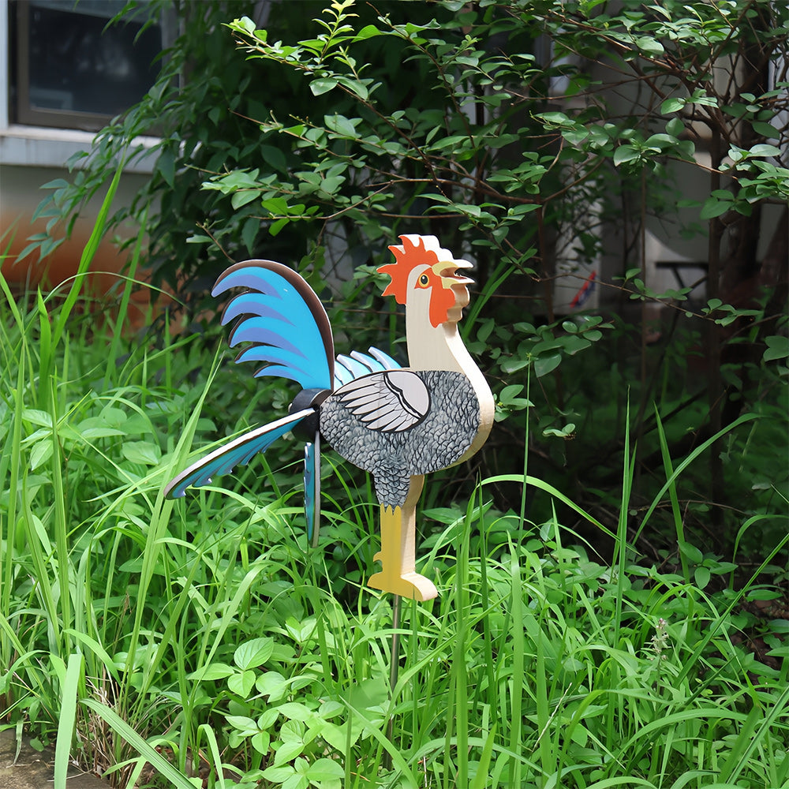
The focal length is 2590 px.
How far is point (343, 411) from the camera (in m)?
2.09
